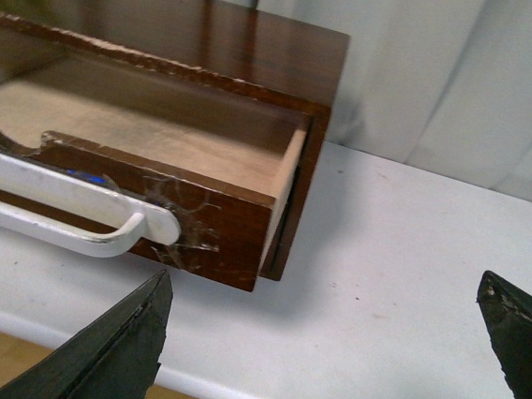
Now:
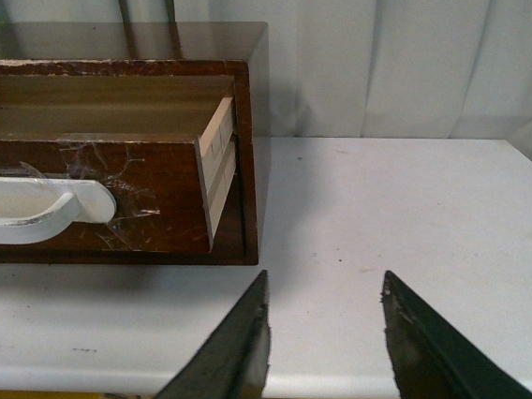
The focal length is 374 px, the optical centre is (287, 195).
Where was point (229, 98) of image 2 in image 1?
[302, 133]
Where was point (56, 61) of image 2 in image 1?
[148, 55]
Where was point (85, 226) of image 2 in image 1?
[145, 240]
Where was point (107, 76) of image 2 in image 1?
[191, 81]
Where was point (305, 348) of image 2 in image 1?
[307, 383]
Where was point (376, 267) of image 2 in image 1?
[390, 315]
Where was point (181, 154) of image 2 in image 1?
[256, 213]
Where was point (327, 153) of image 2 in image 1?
[368, 173]
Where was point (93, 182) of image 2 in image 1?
[165, 211]
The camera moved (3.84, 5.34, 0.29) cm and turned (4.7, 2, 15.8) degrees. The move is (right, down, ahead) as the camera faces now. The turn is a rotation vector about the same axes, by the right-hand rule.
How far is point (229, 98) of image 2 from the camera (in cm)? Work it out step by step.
In image 1: (302, 133)
Lens distortion: small
Without the rotation = (302, 133) rotated by (-4.7, -2, -15.8) degrees = (276, 164)
Shift in y = 164 - 98 = 66 px
Pixels from centre = 164 - 195 = -31 px
Depth = (focal length · move down - pixels from centre · move ahead) / shift = (374 · 5.34 - (-31) · 0.29) / 66 = (1997.16 - (-8.99)) / 66 = 2006.15 / 66 = 30.4 cm
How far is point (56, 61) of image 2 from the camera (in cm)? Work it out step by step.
In image 1: (148, 55)
Lens distortion: small
Without the rotation = (148, 55) rotated by (-4.7, -2, -15.8) degrees = (108, 131)
Shift in y = 131 - 61 = 70 px
Pixels from centre = 131 - 195 = -64 px
Depth = (focal length · move down - pixels from centre · move ahead) / shift = (374 · 5.34 - (-64) · 0.29) / 70 = (1997.16 - (-18.56)) / 70 = 2015.72 / 70 = 28.8 cm
